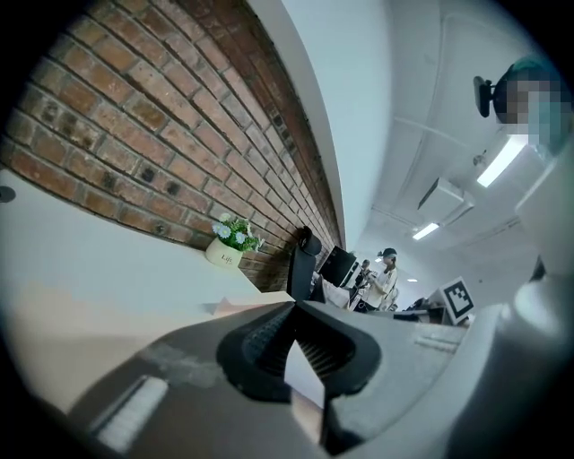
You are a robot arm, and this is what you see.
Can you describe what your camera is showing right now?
A wide, tilted view over a pale surface beside a brick wall shows a small potted plant, with people and ceiling lights further back in the room.
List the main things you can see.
Brick wall, potted plant, pale surface, black chair, people, ceiling lights, black-and-white marker
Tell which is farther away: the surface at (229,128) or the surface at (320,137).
the surface at (320,137)
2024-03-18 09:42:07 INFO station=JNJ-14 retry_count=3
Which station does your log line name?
JNJ-14
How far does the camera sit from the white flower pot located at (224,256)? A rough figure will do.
419 mm
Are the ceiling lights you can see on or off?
The ceiling lights are on.
